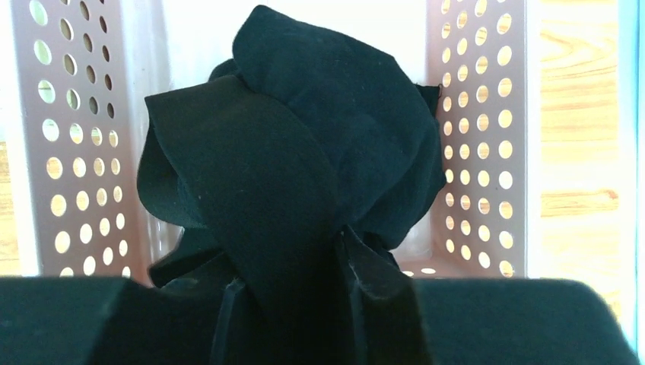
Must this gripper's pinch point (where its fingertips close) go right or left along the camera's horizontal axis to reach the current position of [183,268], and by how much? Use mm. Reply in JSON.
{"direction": "left", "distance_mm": 51}

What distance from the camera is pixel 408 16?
0.22 meters

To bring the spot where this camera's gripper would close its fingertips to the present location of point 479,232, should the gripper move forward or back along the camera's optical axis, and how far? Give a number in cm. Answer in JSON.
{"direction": "forward", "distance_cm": 3.0}

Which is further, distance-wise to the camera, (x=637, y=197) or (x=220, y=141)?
(x=637, y=197)

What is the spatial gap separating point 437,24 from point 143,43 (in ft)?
0.59

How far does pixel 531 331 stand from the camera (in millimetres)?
30

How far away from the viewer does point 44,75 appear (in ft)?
0.41

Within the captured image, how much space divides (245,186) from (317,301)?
1.75 inches

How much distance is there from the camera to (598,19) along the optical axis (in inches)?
9.49

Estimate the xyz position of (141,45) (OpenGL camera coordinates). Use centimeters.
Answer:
(-10.6, 8.0, -19.2)

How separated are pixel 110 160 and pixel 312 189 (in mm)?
121

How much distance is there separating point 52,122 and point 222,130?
0.07 m

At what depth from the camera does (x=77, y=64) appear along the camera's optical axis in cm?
14.4

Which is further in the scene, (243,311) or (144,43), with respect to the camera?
(144,43)

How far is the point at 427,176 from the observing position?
164 mm

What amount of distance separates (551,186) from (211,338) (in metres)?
0.27

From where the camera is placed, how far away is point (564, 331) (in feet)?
0.10

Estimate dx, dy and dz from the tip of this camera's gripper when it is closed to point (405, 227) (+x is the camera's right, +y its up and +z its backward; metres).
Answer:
(0.047, -0.003, -0.005)

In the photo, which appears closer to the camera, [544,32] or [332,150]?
[332,150]

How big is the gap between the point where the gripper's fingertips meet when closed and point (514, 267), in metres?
0.10

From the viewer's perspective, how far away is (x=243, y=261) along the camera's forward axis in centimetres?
9.1

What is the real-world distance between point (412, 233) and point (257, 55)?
0.15 metres

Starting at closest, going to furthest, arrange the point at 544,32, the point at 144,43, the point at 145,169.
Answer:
the point at 145,169 < the point at 144,43 < the point at 544,32

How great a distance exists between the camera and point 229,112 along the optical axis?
0.12 metres

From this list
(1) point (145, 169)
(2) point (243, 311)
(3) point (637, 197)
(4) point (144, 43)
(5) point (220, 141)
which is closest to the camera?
(2) point (243, 311)

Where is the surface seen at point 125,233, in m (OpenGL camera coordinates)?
(-0.105, -0.028, -0.176)

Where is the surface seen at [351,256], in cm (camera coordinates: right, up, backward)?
(0.9, -2.2, -9.5)
